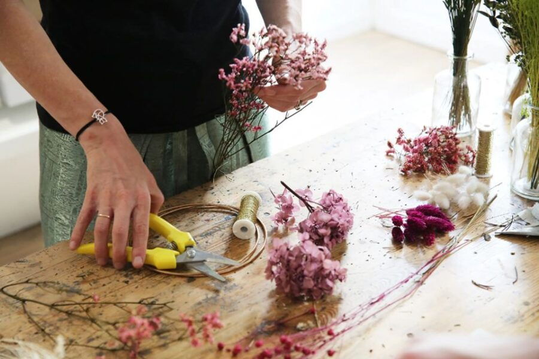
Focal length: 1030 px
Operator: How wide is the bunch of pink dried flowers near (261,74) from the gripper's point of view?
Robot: 0.4 feet
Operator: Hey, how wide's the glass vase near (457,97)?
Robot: 0.2 feet
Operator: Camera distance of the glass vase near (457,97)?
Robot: 5.3 feet
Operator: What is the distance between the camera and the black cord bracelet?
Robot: 4.5 feet
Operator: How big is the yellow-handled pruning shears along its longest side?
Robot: 0.7 feet
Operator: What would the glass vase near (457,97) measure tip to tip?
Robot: 0.4 feet
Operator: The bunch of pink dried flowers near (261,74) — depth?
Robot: 4.6 feet
